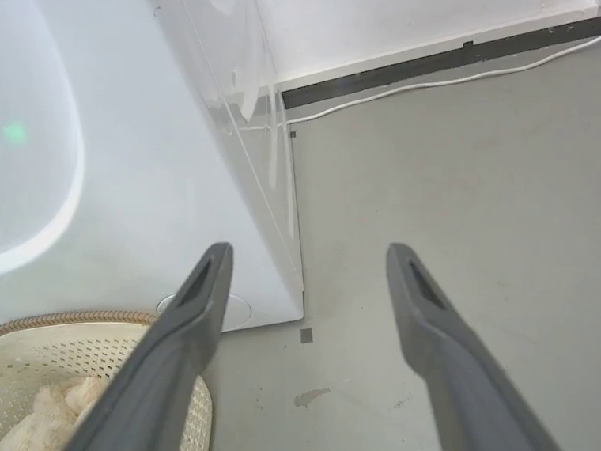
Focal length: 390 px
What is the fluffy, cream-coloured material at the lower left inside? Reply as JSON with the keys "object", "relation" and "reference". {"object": "fluffy cream material", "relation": "in", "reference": "basket"}
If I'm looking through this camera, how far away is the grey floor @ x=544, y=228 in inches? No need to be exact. 22 inches
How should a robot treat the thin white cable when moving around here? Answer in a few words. Avoid snagging or pulling it
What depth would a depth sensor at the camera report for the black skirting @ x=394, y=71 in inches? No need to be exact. 32 inches
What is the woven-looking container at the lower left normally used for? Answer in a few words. Holding laundry or other items
